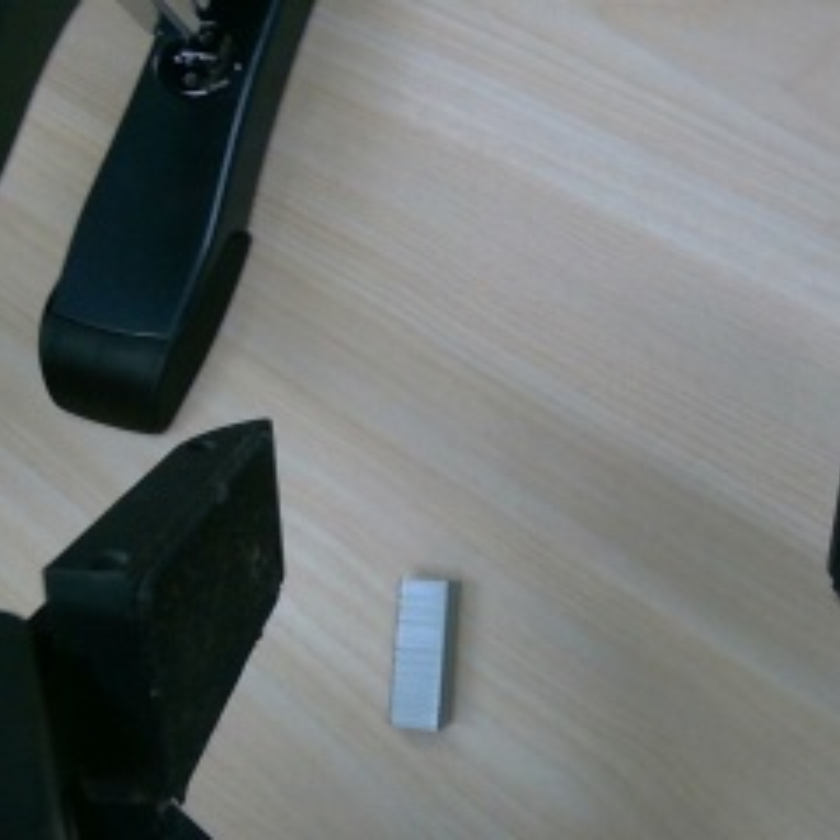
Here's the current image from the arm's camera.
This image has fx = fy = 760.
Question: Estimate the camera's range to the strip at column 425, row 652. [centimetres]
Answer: 17.7cm.

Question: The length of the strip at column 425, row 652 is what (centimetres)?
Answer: 3.5cm.

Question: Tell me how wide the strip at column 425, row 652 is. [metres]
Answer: 0.014m.

